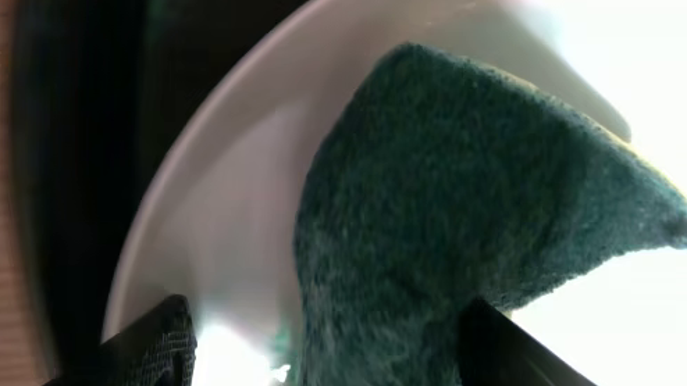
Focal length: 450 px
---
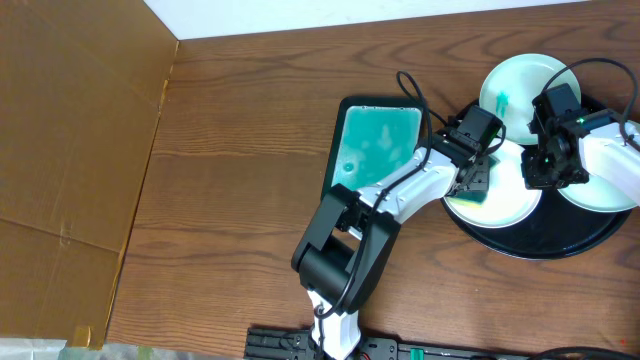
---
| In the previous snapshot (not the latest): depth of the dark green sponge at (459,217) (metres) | 0.092 |
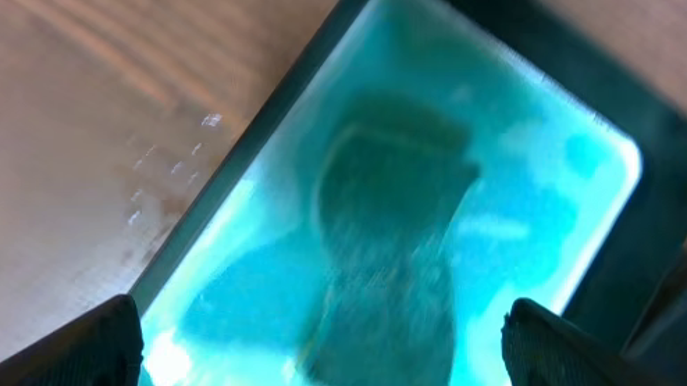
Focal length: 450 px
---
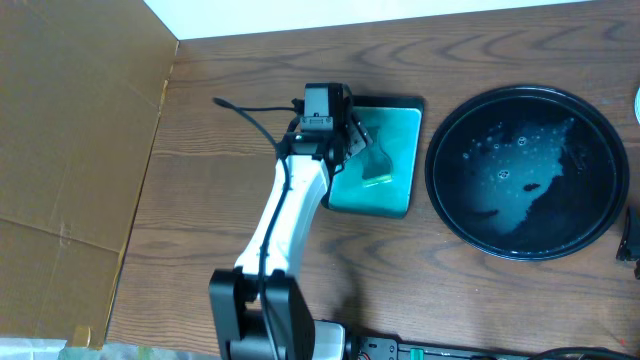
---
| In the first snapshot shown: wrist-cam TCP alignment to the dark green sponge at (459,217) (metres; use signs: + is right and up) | [0.029, 0.021] |
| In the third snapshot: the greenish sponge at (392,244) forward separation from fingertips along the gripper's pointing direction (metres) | 0.087 |
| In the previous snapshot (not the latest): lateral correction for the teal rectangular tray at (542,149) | right |
